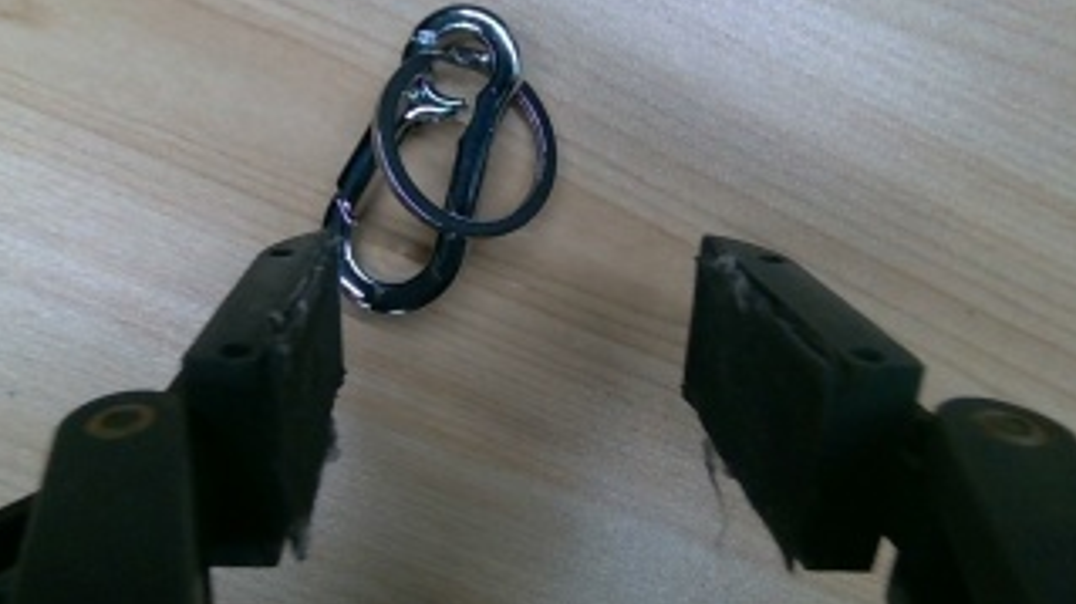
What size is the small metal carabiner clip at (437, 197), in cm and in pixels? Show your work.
True size ≈ 4.7 cm
Edges: (381, 311), (515, 42)
Size in the image = √((515 − 381)² + (311 − 42)²) = 301 px
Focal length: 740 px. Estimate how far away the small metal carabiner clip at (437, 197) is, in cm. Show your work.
Distance from the camera = focal length × true size / size in the image = 740 × 4.7 / 301 = 11.6 cm
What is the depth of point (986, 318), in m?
0.122
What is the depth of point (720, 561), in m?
0.125
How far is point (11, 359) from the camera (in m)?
0.120
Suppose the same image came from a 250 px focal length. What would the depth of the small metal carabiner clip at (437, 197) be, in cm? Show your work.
Distance from the camera = focal length × true size / size in the image = 250 × 4.7 / 301 = 3.9 cm
